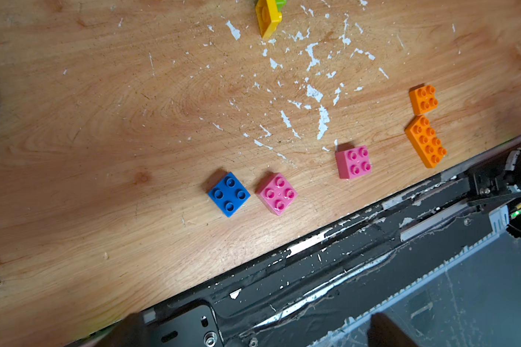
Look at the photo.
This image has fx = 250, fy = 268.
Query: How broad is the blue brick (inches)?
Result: 1.3 inches.
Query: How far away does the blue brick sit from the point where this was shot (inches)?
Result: 10.0 inches.
